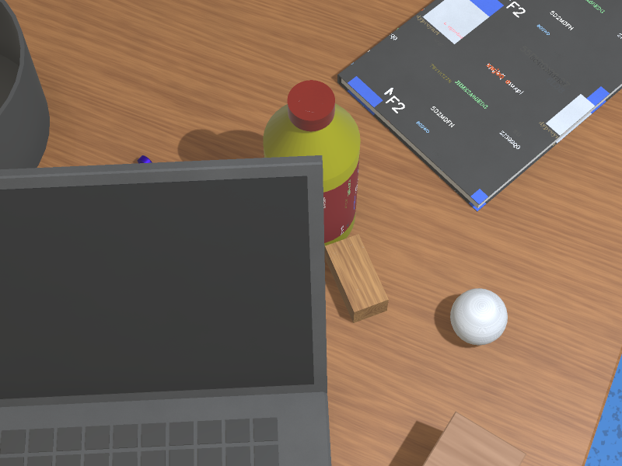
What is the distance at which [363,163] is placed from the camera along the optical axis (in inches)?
34.13

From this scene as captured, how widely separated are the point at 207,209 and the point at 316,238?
0.068 metres

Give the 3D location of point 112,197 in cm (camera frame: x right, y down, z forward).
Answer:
(-11.4, -2.0, 64.7)

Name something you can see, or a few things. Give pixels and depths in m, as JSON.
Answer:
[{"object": "ball", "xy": [479, 316], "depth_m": 0.771}]

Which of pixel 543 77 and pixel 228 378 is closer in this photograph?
pixel 228 378

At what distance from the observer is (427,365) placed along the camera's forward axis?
31.34 inches

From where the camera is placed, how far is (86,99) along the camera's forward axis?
89.4 cm

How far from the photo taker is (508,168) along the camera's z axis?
2.789 ft

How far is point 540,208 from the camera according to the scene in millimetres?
849

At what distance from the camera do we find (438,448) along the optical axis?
71.7 centimetres

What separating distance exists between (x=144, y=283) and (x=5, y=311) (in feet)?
0.301

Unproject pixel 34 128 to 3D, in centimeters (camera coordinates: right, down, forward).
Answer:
(-20.6, -7.8, 84.0)

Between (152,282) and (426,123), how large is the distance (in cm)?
27.9

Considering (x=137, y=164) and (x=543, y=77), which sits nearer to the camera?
(x=137, y=164)

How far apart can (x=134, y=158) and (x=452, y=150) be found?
24.5 cm

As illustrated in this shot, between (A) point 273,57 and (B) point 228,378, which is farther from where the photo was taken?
(A) point 273,57

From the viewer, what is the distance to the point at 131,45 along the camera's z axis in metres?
0.916

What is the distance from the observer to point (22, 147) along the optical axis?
0.829m
